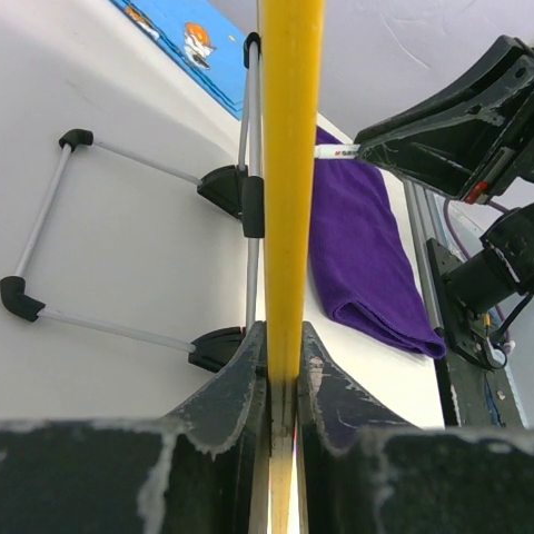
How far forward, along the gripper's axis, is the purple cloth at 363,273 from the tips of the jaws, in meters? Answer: approx. 0.200 m
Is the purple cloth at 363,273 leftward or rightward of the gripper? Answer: right
